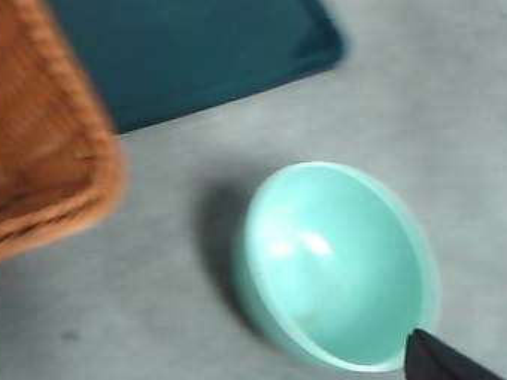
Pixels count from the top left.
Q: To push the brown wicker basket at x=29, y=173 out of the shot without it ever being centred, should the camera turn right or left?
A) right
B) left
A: A) right
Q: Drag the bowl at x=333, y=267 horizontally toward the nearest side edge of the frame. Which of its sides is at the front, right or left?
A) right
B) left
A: A) right
